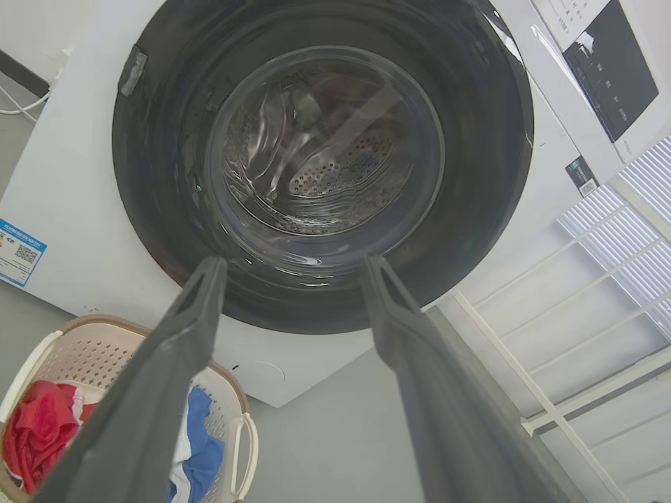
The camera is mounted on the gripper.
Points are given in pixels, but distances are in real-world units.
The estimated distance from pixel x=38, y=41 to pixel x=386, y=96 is 966 mm.
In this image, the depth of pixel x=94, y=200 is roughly 425 mm.
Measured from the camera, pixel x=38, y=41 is 774 mm away.
